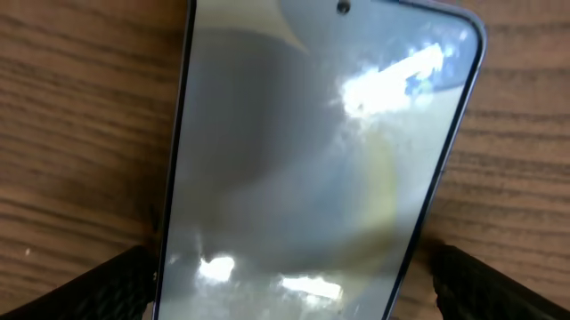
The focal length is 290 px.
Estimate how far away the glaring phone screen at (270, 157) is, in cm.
8.0
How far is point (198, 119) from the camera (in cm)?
7.6
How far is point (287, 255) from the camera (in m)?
0.09
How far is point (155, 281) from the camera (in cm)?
9.2
